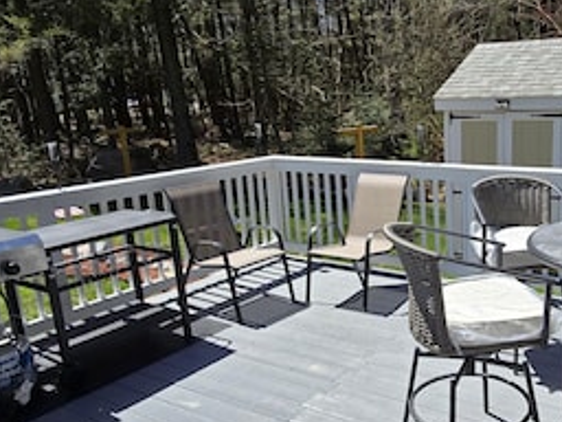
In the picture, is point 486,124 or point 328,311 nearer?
point 328,311

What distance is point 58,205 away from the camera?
4.01m

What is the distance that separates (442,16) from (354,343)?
35.1 ft

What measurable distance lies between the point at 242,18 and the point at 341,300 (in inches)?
523

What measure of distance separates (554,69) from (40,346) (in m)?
7.99

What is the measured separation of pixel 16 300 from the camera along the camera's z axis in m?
3.39

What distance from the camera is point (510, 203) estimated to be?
11.9ft

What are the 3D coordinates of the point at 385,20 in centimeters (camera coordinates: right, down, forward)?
(250, -442, 1386)

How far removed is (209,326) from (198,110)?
62.5ft

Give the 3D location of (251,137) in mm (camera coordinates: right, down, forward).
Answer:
(-686, -2124, 18060)

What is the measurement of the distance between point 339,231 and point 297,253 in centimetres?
64

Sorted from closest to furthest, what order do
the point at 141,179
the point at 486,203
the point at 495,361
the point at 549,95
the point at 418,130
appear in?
the point at 495,361
the point at 486,203
the point at 141,179
the point at 549,95
the point at 418,130

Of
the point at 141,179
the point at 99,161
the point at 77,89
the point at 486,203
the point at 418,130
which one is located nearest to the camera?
the point at 486,203

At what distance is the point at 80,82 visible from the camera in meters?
19.7

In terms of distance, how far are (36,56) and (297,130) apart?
5.85 m

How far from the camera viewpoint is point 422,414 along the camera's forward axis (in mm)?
2621

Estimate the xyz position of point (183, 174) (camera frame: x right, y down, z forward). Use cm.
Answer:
(-67, -27, 475)

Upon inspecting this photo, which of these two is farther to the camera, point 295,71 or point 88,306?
point 295,71

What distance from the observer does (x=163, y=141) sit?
19197 millimetres

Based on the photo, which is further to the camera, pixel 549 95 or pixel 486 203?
pixel 549 95

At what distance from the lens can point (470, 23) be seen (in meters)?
13.0

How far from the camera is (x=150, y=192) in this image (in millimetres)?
4476

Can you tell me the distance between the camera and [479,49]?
10254 mm
